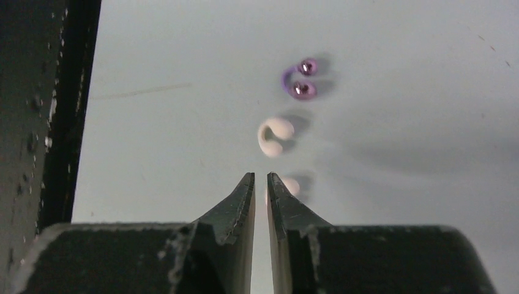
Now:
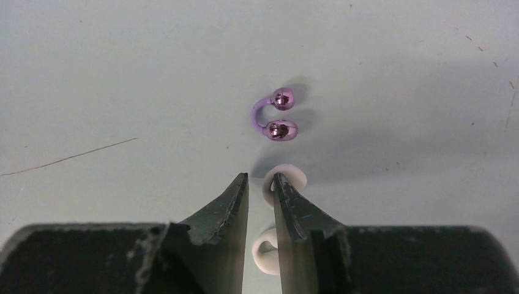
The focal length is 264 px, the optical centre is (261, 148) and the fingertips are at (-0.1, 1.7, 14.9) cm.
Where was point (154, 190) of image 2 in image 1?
[196, 129]
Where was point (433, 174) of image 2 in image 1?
[439, 156]
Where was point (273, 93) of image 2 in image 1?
[301, 61]
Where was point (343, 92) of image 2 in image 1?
[360, 70]
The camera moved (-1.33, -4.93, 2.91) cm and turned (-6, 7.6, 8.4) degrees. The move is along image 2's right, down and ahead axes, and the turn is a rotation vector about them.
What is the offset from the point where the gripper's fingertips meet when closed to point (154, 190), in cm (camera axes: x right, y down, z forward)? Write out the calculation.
In image 1: (196, 129)
Lens distortion: small
Without the rotation = (196, 129) rotated by (6, -7.6, -8.4) degrees = (152, 112)
Shift in y = 112 - 190 = -78 px
Pixels from centre = 112 - 148 = -36 px
Depth = (focal length * move down - pixels from centre * move ahead) / shift = (264 * (-4.93) - (-36) * 2.91) / (-78) = (-1301.52 - (-104.76)) / (-78) = -1196.76 / (-78) = 15.3 cm
Right of the camera = (x - centre x) * depth / focal length = (154 - 261) * 15.3 / 264 = -6.2 cm
Down from the camera = (y - centre y) * depth / focal length = (190 - 148) * 15.3 / 264 = 2.4 cm
From the fingertips = (right, down, depth) - fingertips = (-6.2, 2.4, 15.3) - (-0.1, 1.7, 14.9) = (-6.1, 0.7, 0.4) cm
Would the fingertips close on that exact spot? no
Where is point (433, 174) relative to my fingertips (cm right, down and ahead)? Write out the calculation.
In image 1: (439, 156)
Lens distortion: small
Without the rotation = (439, 156) rotated by (6, -7.6, -8.4) degrees = (390, 107)
Shift in y = 107 - 174 = -67 px
Pixels from centre = 107 - 148 = -41 px
Depth = (focal length * move down - pixels from centre * move ahead) / shift = (264 * (-4.93) - (-41) * 2.91) / (-67) = (-1301.52 - (-119.31)) / (-67) = -1182.21 / (-67) = 17.6 cm
Right of the camera = (x - centre x) * depth / focal length = (433 - 261) * 17.6 / 264 = 11.5 cm
Down from the camera = (y - centre y) * depth / focal length = (174 - 148) * 17.6 / 264 = 1.7 cm
From the fingertips = (right, down, depth) - fingertips = (11.5, 1.7, 17.6) - (-0.1, 1.7, 14.9) = (11.6, 0.0, 2.7) cm
Would the fingertips close on that exact spot? no
